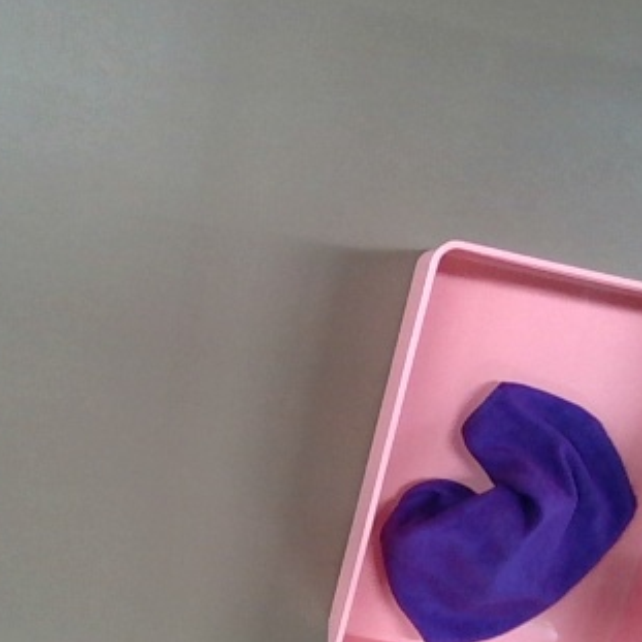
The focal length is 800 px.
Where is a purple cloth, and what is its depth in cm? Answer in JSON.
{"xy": [475, 562], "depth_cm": 56.0}
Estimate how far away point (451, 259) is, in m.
0.55
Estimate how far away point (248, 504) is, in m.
0.60
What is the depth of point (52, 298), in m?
0.57
